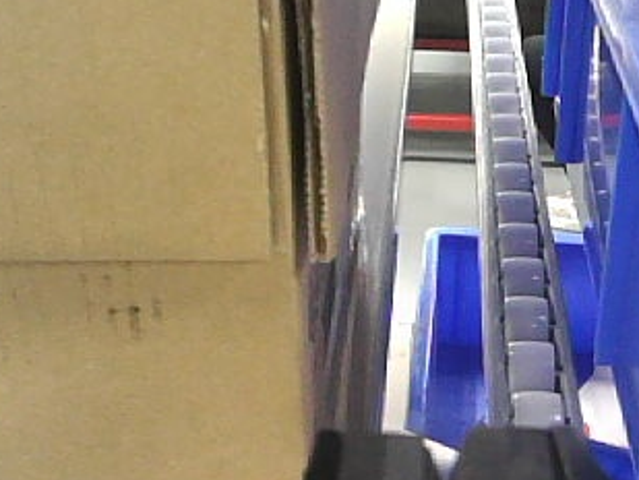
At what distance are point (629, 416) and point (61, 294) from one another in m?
0.240

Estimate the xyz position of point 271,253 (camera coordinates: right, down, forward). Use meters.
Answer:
(-0.012, 0.003, 0.273)

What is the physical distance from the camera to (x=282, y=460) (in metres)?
0.321

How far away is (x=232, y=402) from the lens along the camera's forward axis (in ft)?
1.017

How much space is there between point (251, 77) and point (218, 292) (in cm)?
6.9

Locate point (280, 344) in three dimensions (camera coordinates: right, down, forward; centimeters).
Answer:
(-1.1, 3.0, 29.8)

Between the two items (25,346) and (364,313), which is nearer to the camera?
(25,346)

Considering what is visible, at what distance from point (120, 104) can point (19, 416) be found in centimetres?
11.5

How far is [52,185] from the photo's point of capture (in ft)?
0.868

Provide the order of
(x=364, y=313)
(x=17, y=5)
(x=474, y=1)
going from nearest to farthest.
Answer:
(x=17, y=5) < (x=364, y=313) < (x=474, y=1)

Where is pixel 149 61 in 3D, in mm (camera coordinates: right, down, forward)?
(-38, -41, 244)

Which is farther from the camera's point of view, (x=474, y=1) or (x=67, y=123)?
(x=474, y=1)

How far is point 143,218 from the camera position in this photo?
0.268 meters

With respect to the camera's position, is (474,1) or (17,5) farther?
(474,1)

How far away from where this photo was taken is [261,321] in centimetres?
29.4

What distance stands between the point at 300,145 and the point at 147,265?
0.054m

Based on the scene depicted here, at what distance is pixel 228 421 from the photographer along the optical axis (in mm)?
313

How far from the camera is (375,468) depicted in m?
0.103

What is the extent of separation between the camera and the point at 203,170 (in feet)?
0.847

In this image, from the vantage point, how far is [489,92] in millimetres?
798

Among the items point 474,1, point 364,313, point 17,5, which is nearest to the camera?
point 17,5

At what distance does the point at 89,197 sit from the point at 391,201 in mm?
295

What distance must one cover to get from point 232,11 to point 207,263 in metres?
0.076
